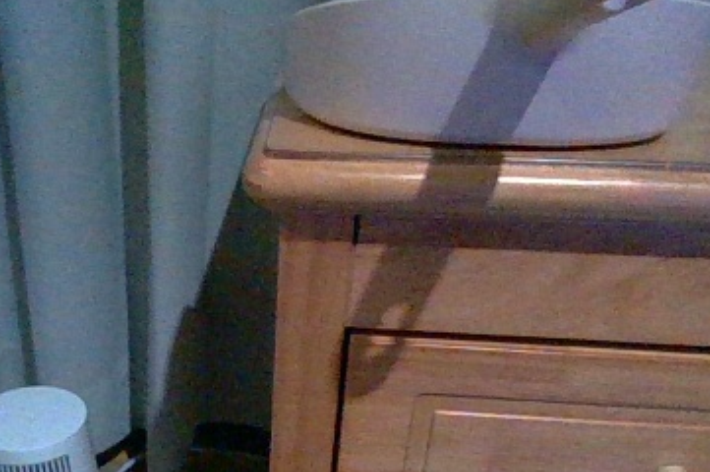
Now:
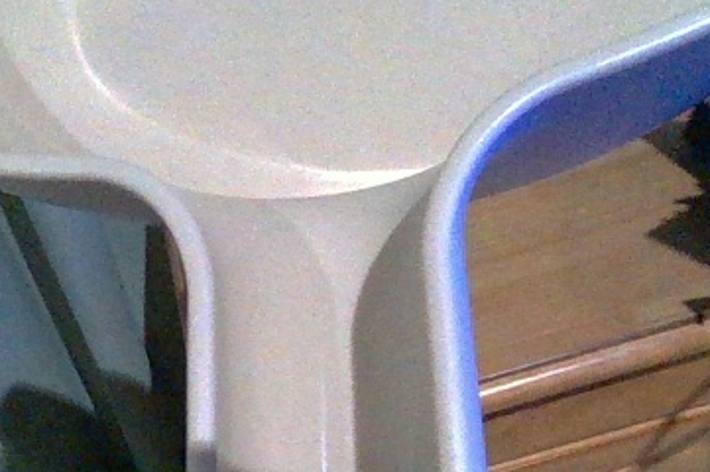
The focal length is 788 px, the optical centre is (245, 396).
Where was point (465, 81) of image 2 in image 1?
out of view
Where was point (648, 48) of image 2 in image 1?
moved
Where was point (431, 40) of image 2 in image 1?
out of view
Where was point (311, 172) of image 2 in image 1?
out of view
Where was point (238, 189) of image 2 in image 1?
out of view
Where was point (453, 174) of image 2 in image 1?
moved
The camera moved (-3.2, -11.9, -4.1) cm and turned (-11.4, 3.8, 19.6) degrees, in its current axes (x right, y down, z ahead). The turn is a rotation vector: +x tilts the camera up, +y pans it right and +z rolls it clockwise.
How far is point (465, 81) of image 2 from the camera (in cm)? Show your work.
Match in image 1: out of view, so can't triangulate
Depth by eye ≈ 16.0 cm
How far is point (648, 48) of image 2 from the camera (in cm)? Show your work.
Match in image 1: it moved, so can't triangulate
Depth by eye ≈ 7.4 cm
